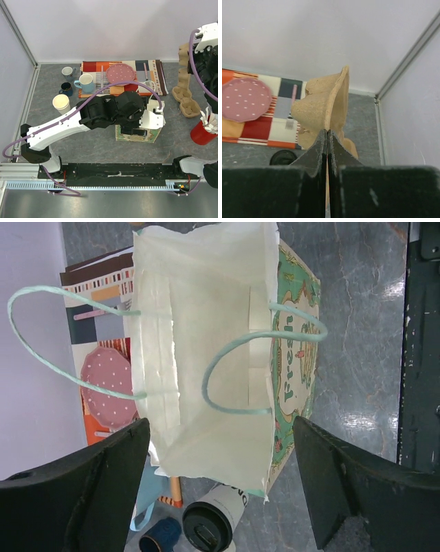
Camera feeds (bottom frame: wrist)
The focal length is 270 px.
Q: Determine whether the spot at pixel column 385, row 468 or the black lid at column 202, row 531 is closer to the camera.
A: The spot at pixel column 385, row 468 is nearer.
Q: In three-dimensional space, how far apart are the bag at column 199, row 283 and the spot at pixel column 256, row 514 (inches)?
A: Roughly 17.0 in.
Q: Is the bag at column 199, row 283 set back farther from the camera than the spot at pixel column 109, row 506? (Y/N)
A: Y.
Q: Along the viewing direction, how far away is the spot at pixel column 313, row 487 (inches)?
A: I'd estimate 4.5 in.
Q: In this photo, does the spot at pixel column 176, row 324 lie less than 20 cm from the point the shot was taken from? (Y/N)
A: N.
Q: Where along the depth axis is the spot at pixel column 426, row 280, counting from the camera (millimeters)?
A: It's 341 mm away.
